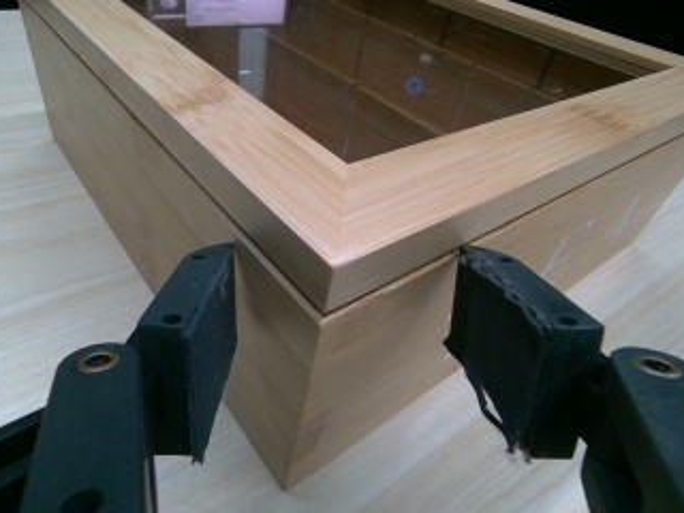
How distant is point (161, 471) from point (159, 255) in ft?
0.222

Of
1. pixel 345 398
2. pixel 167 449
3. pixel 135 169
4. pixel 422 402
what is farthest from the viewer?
pixel 422 402

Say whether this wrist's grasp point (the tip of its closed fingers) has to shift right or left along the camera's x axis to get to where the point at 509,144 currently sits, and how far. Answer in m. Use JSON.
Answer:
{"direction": "right", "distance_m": 0.038}

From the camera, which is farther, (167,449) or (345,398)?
(345,398)

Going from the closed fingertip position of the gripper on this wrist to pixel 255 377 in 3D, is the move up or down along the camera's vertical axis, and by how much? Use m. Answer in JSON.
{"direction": "down", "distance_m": 0.020}

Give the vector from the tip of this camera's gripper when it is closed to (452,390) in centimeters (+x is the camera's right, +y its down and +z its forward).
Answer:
(3.8, 4.0, 5.5)

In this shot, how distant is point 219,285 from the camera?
80 millimetres

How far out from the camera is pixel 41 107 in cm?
27.2

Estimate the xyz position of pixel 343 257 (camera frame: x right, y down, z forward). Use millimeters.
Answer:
(0, 0, 71)

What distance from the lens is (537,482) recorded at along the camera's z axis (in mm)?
149

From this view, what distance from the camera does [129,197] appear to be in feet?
0.523

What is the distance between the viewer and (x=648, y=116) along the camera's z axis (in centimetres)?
15.2

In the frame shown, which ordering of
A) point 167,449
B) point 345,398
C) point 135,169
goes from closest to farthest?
point 167,449 < point 345,398 < point 135,169

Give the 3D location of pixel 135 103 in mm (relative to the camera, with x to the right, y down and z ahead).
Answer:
(-52, -38, 112)

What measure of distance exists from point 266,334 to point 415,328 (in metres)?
0.033

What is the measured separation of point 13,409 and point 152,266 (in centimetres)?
6.2

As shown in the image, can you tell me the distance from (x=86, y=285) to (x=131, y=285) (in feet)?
0.056

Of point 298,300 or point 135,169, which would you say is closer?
point 298,300

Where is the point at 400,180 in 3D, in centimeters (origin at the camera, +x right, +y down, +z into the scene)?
(1.1, -1.4, 9.0)

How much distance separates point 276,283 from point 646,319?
0.658 feet

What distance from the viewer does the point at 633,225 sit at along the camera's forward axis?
231mm

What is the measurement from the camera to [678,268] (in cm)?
25.1

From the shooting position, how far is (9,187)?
0.210m

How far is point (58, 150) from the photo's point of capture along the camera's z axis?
9.41 inches

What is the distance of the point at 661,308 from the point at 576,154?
0.498 ft

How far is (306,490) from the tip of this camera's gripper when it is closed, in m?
0.064

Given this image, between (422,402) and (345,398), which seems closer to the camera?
(345,398)
